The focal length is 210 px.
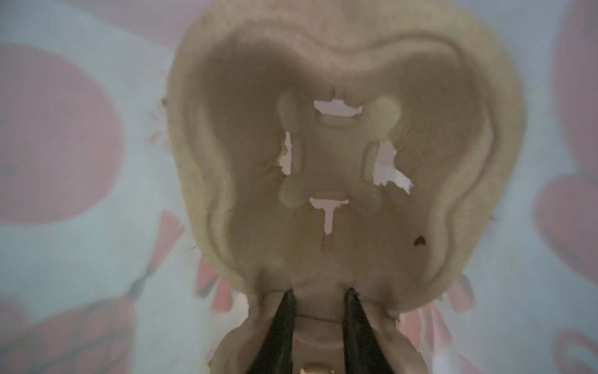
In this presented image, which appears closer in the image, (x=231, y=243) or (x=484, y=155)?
(x=484, y=155)

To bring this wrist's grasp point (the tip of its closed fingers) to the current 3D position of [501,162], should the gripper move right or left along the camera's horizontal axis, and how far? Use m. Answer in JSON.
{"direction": "right", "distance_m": 0.057}

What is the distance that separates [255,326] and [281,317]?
1.04 inches

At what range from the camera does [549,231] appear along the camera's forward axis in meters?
0.163

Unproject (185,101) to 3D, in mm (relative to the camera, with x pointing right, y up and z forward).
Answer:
(-39, 22, 62)

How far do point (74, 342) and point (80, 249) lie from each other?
0.335 feet

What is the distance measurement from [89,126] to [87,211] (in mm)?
70

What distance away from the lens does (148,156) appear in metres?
0.167

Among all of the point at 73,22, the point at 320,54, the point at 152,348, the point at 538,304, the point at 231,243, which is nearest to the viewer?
the point at 320,54

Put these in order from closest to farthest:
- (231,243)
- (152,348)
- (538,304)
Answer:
(231,243), (538,304), (152,348)

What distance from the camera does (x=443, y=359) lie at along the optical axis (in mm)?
195

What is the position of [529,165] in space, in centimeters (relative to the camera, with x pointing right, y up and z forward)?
(15.7, 1.1, 15.3)

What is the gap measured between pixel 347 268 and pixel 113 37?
8.47 inches

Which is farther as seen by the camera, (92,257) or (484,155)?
(92,257)

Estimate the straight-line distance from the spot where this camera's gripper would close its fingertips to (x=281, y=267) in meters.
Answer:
0.020

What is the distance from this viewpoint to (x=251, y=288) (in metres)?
0.092

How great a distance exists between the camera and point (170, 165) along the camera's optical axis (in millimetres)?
168

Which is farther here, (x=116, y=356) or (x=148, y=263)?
(x=116, y=356)

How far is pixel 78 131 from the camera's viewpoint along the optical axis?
0.542 ft

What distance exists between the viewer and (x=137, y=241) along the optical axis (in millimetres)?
184

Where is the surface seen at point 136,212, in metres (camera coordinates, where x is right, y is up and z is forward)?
(-0.154, -0.025, 0.178)

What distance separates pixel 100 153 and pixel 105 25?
8.8 cm

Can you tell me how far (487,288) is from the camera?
0.580ft

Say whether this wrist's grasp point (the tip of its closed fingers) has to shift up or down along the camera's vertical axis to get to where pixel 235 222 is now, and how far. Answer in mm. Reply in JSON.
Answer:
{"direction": "up", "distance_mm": 34}

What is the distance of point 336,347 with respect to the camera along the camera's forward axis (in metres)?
0.089

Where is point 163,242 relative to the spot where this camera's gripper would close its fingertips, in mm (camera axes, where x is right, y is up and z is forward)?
(-134, -1, 89)

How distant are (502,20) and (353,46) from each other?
14.7 cm
